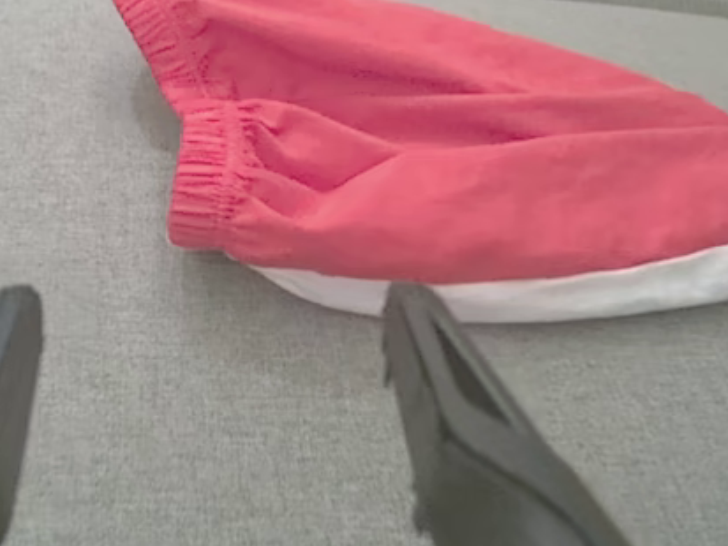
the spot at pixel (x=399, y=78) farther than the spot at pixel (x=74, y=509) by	0.105 meters
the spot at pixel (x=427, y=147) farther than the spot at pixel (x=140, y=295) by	0.055 meters
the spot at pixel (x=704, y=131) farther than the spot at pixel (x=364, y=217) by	0.075 meters
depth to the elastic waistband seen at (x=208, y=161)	0.237 meters
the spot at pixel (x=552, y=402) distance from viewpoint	0.258 meters
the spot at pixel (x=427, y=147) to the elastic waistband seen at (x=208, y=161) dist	0.091 meters
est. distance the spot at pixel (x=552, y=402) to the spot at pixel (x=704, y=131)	0.121 meters
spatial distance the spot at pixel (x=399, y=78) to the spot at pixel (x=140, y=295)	0.120 meters
